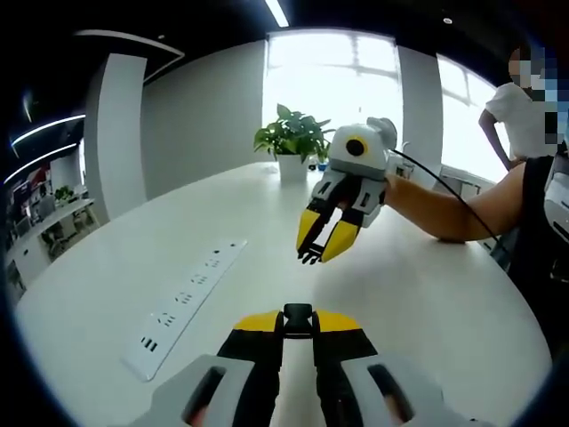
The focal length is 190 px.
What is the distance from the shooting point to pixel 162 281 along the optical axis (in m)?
0.23

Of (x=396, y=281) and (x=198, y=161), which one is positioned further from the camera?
(x=198, y=161)

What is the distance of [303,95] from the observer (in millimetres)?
1918

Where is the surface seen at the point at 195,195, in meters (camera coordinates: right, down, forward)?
(-0.396, -0.115, 0.685)

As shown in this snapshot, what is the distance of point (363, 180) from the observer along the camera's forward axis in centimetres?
23.4

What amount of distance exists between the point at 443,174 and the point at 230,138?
2.79 m

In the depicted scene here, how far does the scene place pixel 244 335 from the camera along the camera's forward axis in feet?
0.24

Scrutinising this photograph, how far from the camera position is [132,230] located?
0.39 meters

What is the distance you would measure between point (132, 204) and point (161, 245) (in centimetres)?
210.2

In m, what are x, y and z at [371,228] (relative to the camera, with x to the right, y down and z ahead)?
(0.181, 0.010, 0.412)

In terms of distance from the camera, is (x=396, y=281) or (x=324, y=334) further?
(x=396, y=281)

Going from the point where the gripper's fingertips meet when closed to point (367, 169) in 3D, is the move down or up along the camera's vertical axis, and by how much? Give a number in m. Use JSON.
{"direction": "up", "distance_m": 0.120}

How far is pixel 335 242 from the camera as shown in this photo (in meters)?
0.18

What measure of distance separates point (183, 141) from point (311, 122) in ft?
7.06

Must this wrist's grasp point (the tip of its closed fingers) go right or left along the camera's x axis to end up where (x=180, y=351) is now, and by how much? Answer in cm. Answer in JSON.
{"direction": "left", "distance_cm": 11.7}

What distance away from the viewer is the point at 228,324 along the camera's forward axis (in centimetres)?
18.4

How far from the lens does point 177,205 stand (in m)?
0.57

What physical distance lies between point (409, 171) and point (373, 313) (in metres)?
1.94

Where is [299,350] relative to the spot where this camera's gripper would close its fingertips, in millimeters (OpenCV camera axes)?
(9, 75, 33)

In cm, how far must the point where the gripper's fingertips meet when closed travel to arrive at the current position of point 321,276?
15.0

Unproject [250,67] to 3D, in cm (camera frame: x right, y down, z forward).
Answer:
(-53.3, -194.7, 169.9)

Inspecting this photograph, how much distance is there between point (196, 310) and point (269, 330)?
167 mm

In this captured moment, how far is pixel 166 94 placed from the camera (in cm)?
180.3

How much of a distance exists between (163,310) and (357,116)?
2413 mm

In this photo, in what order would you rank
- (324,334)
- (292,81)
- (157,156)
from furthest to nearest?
(157,156), (292,81), (324,334)

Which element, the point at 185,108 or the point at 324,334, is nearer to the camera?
the point at 324,334

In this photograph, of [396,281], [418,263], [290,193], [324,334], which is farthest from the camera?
[290,193]
